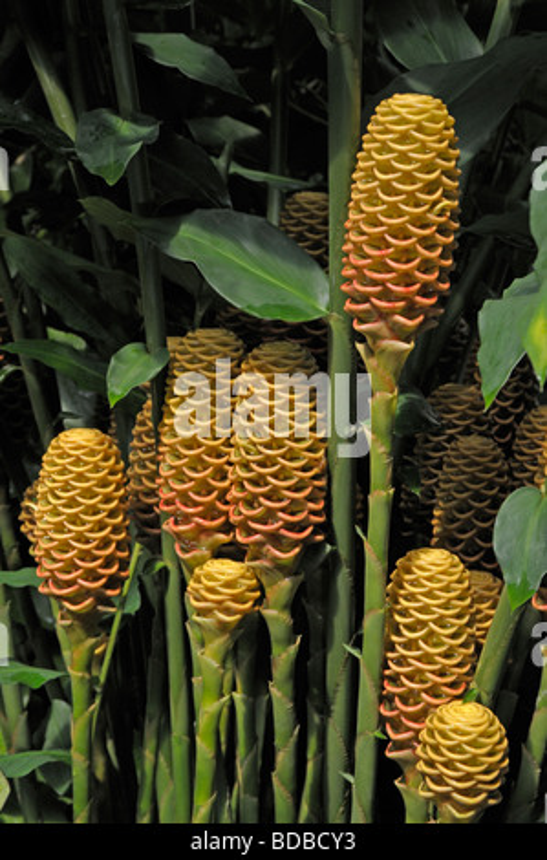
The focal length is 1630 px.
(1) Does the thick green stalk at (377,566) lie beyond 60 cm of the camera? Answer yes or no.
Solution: Yes.
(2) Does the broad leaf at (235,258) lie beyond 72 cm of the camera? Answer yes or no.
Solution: Yes.
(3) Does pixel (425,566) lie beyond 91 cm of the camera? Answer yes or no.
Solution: Yes.
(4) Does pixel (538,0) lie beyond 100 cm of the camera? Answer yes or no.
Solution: Yes.
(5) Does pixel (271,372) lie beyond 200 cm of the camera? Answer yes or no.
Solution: No.
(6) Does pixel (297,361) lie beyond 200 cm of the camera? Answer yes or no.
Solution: No.
